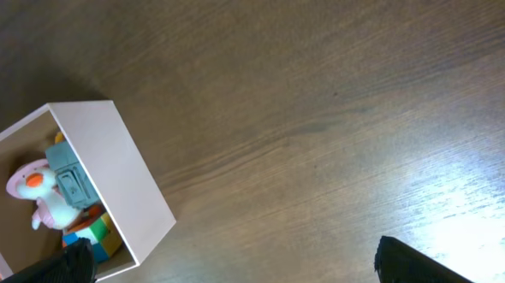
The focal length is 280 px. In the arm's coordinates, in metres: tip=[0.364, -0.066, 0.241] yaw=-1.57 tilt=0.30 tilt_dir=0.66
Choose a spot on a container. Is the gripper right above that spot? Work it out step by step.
Container: pixel (120, 185)
Where the gripper would land: (268, 143)
Offset right in the picture ≈ -0.160 m
Offset up in the picture ≈ -0.042 m
Picture right, in the arm's axes = (cos(yaw), sin(yaw)) = (cos(-1.57), sin(-1.57)) = (0.001, -1.000)
Picture up, in the arm's axes = (-sin(yaw), cos(yaw)) = (1.000, 0.001)
Move = offset right × picture right + offset up × picture up = -0.160 × (0.001, -1.000) + (-0.042) × (1.000, 0.001) = (-0.042, 0.160) m
Goal = tip + move = (0.364, -0.066) + (-0.042, 0.160) = (0.322, 0.094) m
Length of the move = √((-0.042)² + 0.160²) = 0.165 m
Lined up (within 0.02 m)? 0.165 ≥ 0.02, so no
